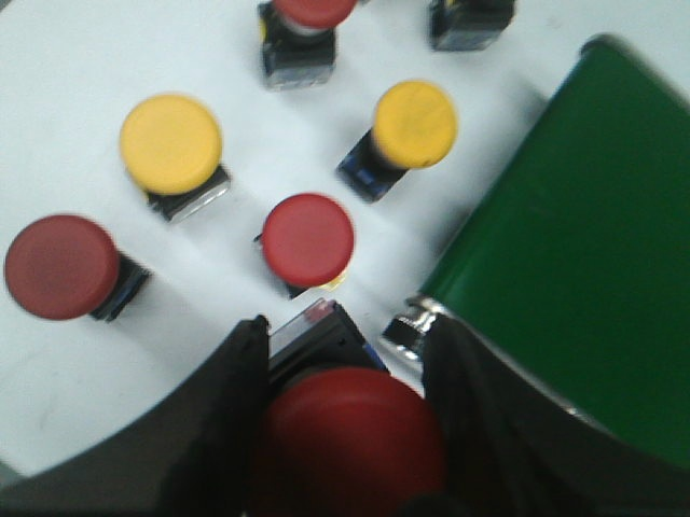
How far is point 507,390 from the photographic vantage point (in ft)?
0.293

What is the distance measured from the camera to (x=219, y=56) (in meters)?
0.289

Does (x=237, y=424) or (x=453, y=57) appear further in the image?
(x=453, y=57)

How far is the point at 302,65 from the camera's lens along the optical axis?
267 mm

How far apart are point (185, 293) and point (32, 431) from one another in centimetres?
9.4

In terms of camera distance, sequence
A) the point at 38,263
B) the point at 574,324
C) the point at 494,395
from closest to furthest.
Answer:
the point at 494,395 → the point at 38,263 → the point at 574,324

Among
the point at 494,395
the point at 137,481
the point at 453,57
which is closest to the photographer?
the point at 137,481

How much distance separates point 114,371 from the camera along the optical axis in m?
0.264

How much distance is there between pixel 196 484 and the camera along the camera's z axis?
0.239 feet

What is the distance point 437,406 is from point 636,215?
18.6 centimetres

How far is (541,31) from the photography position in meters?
0.332

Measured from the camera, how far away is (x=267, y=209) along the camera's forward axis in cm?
28.6

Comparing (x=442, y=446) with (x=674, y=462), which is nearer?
(x=442, y=446)

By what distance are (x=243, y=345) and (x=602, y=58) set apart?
0.768 feet

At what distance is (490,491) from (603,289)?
0.621 ft

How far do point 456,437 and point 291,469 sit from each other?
0.104 ft

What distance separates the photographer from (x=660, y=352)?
24.7 centimetres

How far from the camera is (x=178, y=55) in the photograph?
0.285 m

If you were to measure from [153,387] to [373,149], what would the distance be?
16.1 cm

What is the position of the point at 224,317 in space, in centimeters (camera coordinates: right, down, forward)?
(-6.3, 4.3, 27.6)

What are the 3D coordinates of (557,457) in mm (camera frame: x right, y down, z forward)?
(27, 28, 68)

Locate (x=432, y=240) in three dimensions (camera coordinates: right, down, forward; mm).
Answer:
(50, 3, 302)

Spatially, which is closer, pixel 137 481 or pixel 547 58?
pixel 137 481
